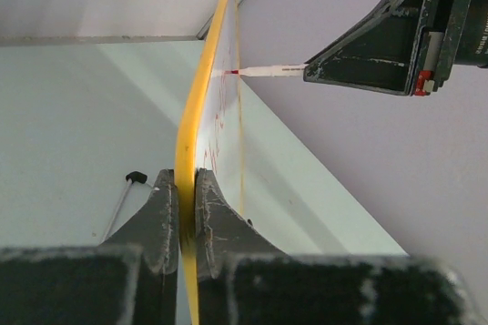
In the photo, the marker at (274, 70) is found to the right of the gripper.
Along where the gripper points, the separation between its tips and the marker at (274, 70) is 181 mm.
